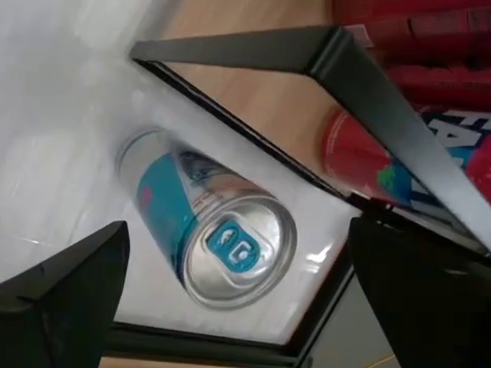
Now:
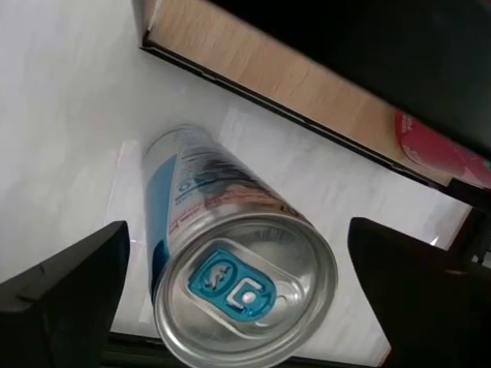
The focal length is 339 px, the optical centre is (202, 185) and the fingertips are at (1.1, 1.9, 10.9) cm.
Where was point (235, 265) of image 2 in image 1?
[238, 231]
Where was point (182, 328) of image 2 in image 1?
[197, 281]
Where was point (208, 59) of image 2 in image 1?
[196, 78]
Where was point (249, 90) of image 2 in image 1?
[222, 107]
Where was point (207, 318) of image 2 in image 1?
[214, 272]
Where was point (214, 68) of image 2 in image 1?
[199, 86]
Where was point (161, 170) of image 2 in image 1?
[155, 167]
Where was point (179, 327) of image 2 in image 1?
[195, 278]
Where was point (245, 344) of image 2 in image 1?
[234, 292]
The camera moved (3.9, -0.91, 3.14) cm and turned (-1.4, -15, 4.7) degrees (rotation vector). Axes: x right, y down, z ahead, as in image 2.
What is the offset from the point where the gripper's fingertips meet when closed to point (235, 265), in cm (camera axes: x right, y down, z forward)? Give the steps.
In image 1: (238, 231)
Lens distortion: small
Without the rotation = (238, 231) rotated by (1.4, 15, -4.7) degrees = (336, 218)
Shift in x = 336 - 235 = 101 px
Pixels from centre = 336 - 202 = 134 px
Depth = (focal length * move right - pixels from centre * move ahead) / shift = (339 * 3.9 - 134 * 3.14) / 101 = (1322.1 - 420.76) / 101 = 901.34 / 101 = 8.9 cm
Right of the camera = (x - centre x) * depth / focal length = (235 - 202) * 8.9 / 339 = 0.9 cm
Down from the camera = (y - centre y) * depth / focal length = (265 - 185) * 8.9 / 339 = 2.1 cm
From the fingertips = (right, down, depth) - fingertips = (0.9, 2.1, 8.9) - (1.1, 1.9, 10.9) = (-0.2, 0.2, -2.0) cm
Between the fingers? yes
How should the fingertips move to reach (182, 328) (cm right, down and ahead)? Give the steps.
In image 1: (197, 281)
Lens distortion: small
Without the rotation = (197, 281) rotated by (1.4, 15, -4.7) degrees = (295, 272)
Shift in x = 295 - 182 = 113 px
Pixels from centre = 295 - 202 = 93 px
Depth = (focal length * move right - pixels from centre * move ahead) / shift = (339 * 3.9 - 93 * 3.14) / 113 = (1322.1 - 292.02) / 113 = 1030.08 / 113 = 9.1 cm
Right of the camera = (x - centre x) * depth / focal length = (182 - 202) * 9.1 / 339 = -0.5 cm
Down from the camera = (y - centre y) * depth / focal length = (328 - 185) * 9.1 / 339 = 3.8 cm
From the fingertips = (right, down, depth) - fingertips = (-0.5, 3.8, 9.1) - (1.1, 1.9, 10.9) = (-1.6, 1.9, -1.8) cm
Between the fingers? maybe
